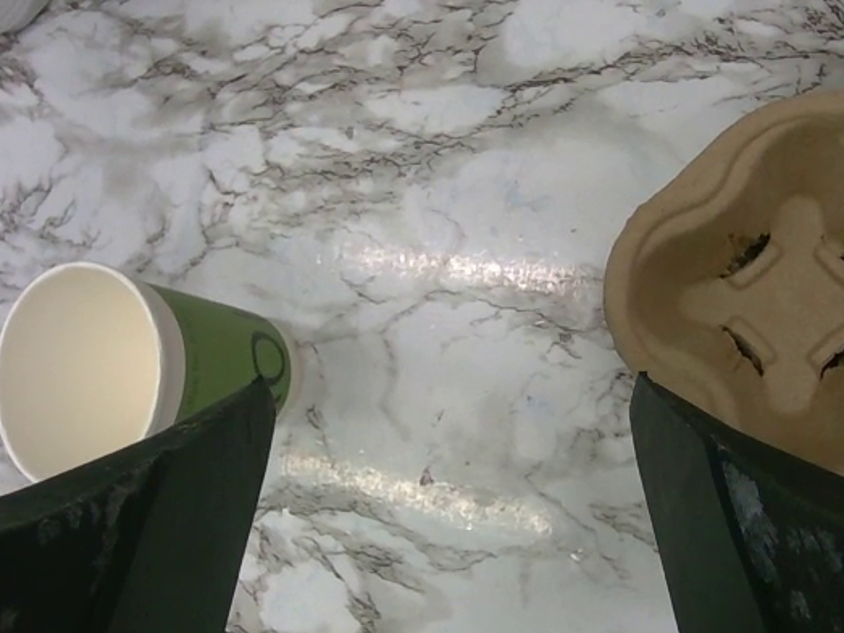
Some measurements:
- what's the forward distance to the paper cup at (x=110, y=357) from the fingertips along the tool axis
Report lengths in centimeters.
- 8.3 centimeters
- Does the paper cup at (x=110, y=357) sit on the left-hand side of the gripper in this picture?
- yes
